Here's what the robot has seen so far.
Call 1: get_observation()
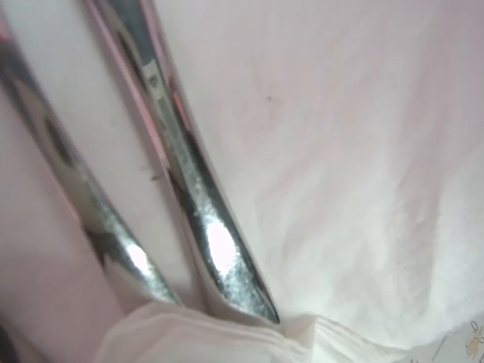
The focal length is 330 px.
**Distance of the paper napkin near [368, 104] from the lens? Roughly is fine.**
75 millimetres

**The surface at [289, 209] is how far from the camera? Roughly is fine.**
77 millimetres

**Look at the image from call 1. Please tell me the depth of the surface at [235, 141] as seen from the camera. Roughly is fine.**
70 millimetres

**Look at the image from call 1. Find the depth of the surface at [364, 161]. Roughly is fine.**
78 millimetres

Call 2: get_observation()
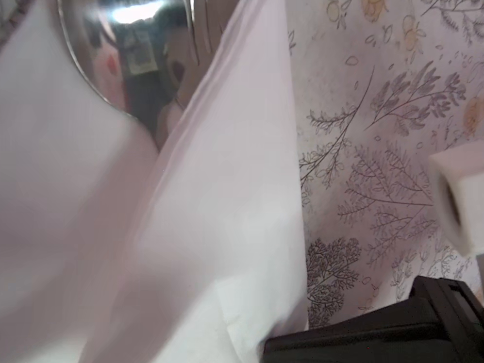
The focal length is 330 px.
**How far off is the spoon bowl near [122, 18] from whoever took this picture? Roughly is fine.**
102 millimetres

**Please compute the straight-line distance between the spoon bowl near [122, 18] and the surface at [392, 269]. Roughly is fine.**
205 millimetres

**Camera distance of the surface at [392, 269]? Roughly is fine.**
214 millimetres

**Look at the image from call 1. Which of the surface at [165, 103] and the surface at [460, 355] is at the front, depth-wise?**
The surface at [165, 103]

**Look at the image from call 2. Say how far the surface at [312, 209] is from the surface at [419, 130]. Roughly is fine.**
100 millimetres

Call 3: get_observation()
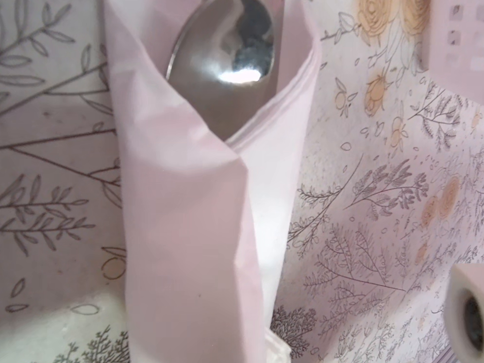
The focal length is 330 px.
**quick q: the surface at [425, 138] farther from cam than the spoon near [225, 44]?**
Yes

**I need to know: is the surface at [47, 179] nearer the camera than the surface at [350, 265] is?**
Yes

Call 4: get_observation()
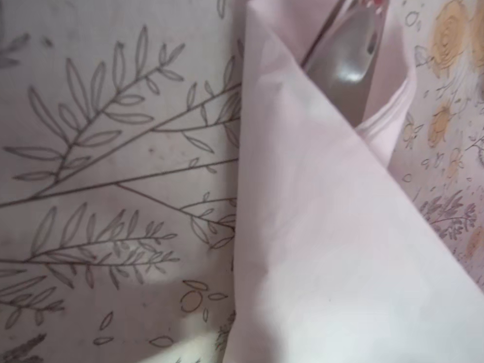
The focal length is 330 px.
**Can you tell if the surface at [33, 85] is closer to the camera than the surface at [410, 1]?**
Yes

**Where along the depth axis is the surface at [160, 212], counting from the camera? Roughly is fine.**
87 millimetres

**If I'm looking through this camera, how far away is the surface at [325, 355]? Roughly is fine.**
107 millimetres

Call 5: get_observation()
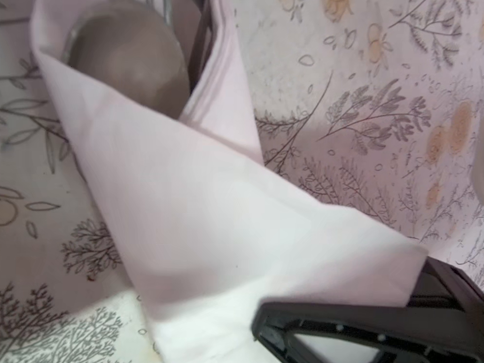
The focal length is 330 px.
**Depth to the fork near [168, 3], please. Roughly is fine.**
105 millimetres

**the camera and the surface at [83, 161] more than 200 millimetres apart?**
No

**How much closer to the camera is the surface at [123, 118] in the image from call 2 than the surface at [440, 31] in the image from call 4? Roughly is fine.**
34 millimetres

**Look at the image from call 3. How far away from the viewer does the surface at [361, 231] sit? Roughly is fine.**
197 millimetres

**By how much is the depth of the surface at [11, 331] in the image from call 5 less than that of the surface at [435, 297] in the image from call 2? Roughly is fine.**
55 millimetres

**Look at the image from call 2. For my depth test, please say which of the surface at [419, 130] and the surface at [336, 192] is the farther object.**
The surface at [419, 130]

